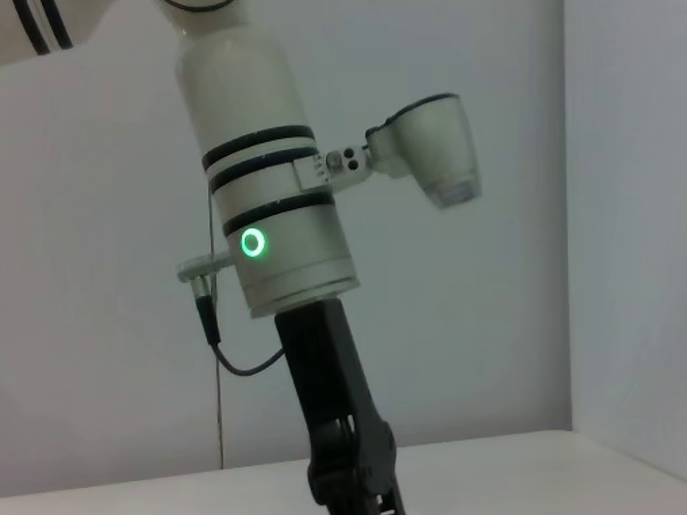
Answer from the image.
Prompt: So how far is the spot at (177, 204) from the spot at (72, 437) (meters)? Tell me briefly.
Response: Roughly 0.238 m in a straight line.

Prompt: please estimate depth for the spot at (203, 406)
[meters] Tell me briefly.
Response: Maybe 0.797 m.

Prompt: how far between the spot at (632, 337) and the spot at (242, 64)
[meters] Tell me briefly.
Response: approx 0.527 m

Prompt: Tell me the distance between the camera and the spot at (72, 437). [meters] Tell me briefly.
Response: 0.772 m or so.

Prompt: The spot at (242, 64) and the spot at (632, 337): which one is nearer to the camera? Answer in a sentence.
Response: Pretty sure it's the spot at (242, 64).

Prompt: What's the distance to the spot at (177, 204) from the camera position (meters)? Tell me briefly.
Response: Maybe 0.773 m.

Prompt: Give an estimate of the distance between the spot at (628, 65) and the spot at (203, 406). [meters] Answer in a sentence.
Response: They're about 0.514 m apart.

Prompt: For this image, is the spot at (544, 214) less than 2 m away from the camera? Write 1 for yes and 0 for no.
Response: 1

